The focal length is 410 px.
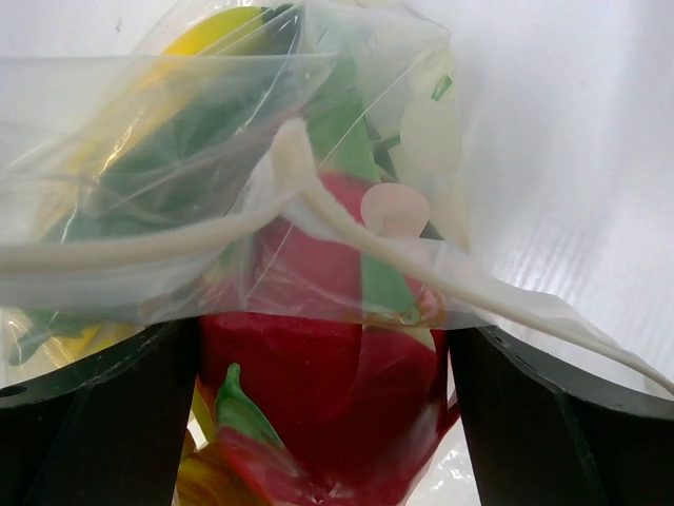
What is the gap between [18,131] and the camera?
0.697 feet

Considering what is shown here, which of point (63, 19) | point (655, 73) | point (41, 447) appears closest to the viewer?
point (41, 447)

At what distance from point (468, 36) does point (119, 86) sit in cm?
17.0

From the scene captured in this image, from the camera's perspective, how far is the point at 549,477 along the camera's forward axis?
7.7 cm

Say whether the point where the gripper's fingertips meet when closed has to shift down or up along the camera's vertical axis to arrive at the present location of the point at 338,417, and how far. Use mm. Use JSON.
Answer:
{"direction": "down", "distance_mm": 23}

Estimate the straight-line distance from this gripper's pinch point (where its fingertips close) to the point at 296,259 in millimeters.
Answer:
38

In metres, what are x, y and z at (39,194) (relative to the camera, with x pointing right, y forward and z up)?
(-0.156, 0.214, 0.033)

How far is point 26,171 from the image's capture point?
0.21 meters

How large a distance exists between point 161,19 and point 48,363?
0.540 ft

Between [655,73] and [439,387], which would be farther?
[655,73]

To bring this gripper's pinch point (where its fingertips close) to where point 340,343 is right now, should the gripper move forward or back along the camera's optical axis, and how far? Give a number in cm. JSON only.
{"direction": "back", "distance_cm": 3.8}

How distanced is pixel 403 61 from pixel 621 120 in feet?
0.31

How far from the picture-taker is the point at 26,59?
0.702ft

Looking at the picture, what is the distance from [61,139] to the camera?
0.21 m

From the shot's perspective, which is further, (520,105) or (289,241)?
(520,105)

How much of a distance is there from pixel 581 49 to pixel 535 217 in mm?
72

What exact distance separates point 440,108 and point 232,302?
0.13m

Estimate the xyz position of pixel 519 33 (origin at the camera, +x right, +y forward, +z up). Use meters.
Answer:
(0.078, 0.174, 0.095)

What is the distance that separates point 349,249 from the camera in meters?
0.12

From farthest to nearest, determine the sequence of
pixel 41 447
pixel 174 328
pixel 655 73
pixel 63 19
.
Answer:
pixel 63 19 → pixel 655 73 → pixel 174 328 → pixel 41 447

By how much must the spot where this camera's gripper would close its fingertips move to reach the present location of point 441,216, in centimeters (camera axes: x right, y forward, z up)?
(5.1, 3.7, 3.8)

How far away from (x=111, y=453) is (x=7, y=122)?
0.697 feet

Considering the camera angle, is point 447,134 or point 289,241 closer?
point 289,241

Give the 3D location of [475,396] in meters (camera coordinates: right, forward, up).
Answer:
(0.039, 0.116, -0.040)

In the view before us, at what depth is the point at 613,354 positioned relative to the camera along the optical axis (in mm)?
178

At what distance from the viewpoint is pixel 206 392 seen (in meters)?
0.12

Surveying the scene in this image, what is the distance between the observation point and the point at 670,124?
16.8 cm
